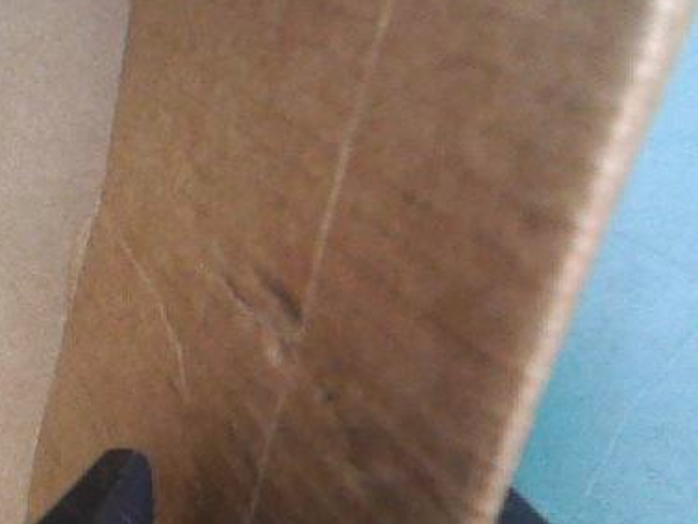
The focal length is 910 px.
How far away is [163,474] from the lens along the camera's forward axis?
0.150 metres

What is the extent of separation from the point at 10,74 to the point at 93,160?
0.093 feet

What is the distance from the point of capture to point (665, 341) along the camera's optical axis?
0.691 ft

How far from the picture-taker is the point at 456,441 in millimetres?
89

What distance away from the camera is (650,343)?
0.211 metres

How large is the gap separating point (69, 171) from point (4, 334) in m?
0.043

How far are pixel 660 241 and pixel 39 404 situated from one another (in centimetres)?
15.0

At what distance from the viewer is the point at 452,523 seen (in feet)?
0.293

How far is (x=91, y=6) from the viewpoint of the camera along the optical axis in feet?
0.694

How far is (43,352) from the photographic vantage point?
21.7 cm

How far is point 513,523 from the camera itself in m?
0.100

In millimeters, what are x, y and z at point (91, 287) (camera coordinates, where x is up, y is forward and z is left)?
(-6, 202, 58)

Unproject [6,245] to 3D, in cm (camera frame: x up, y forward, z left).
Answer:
(0.4, 21.6, 8.3)

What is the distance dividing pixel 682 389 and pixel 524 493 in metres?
0.042

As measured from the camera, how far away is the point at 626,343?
0.693 feet

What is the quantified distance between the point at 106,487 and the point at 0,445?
13.3cm

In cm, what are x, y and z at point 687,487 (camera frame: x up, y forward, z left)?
(-5.1, 21.2, -7.5)

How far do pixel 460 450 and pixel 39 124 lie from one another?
0.523 feet
